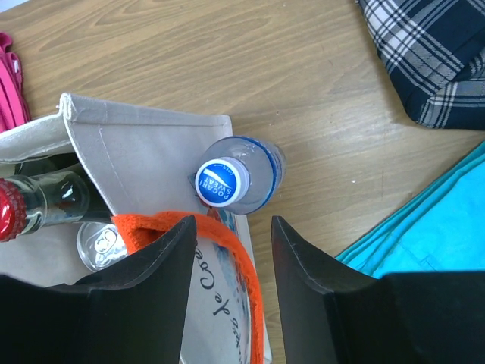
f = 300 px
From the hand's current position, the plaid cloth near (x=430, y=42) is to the right.
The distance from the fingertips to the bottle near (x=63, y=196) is 8.7cm.
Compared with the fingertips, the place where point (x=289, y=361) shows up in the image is lower.
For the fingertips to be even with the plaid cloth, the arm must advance 20.9cm.
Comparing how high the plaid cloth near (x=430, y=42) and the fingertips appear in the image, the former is higher.
